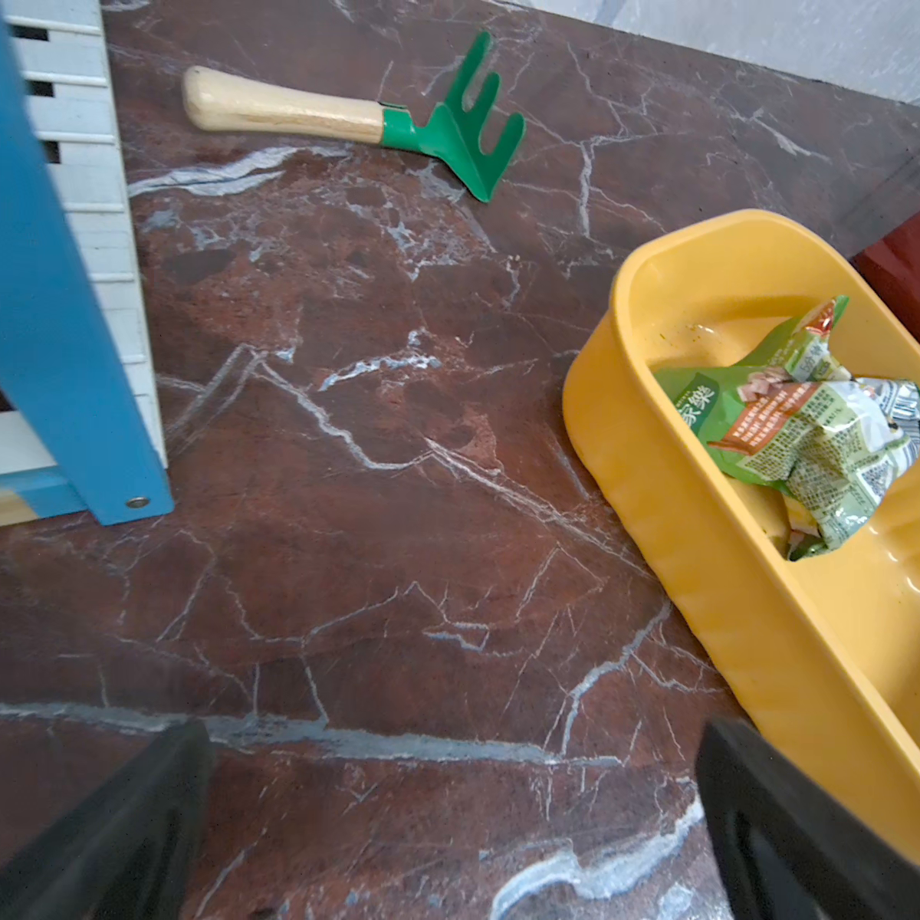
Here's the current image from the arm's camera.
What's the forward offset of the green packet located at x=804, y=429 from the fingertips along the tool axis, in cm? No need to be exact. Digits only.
13
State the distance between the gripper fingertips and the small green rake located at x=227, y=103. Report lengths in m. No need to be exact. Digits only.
0.25
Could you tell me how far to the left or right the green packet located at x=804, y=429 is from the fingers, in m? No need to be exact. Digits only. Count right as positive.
+0.15
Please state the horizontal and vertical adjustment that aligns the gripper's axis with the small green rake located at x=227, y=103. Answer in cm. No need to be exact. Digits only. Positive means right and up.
[-10, +11]
